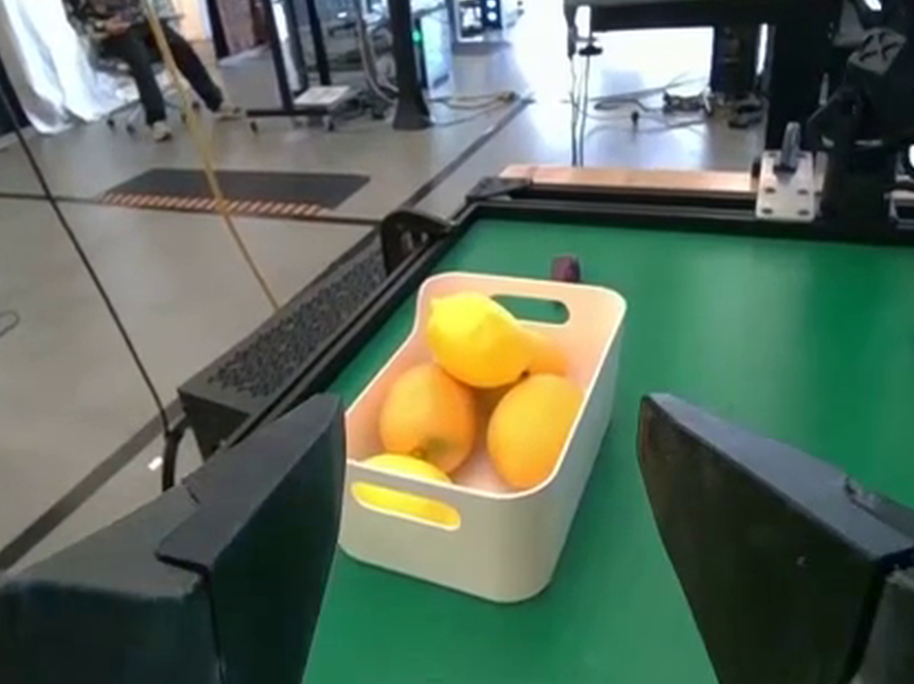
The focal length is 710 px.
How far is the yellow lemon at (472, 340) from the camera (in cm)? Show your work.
Physical span ≈ 5.9 cm
Opposite edges: (428, 340), (529, 340)
Span in the image = 529 - 428 = 101 px
Depth = focal length * physical span / span in the image = 710 * 5.9 / 101 = 41.5 cm
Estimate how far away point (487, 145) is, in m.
3.522
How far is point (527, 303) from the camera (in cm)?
53.2
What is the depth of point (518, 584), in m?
0.344
